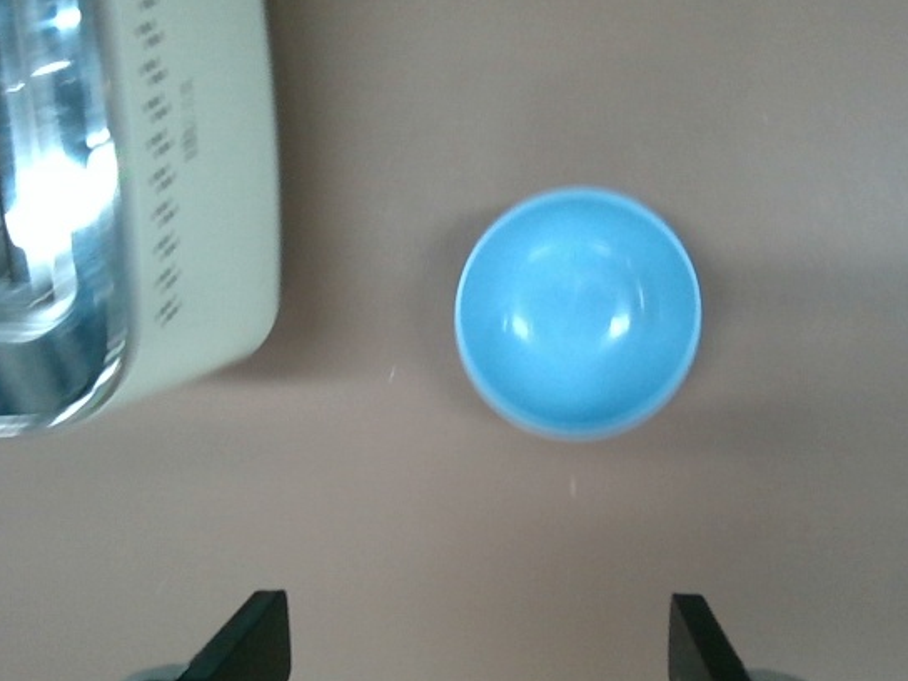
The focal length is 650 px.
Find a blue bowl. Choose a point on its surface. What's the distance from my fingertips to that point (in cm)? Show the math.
Where the fingertips would meet: at (478, 632), depth ≈ 16.4 cm
Blue bowl: at (578, 289), depth ≈ 39.2 cm
Forward = object depth - fingertip depth = 39.2 - 16.4 = 22.8 cm
Right of the fingertips ≈ 4.6 cm
Down from the fingertips ≈ -12.2 cm
Total distance = √(forward² + right² + down²) = √(22.8² + 4.6² + (-12.2)²) = 26.3 cm
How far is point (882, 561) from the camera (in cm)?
44.0
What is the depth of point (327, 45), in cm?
37.8
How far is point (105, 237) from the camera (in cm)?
23.8
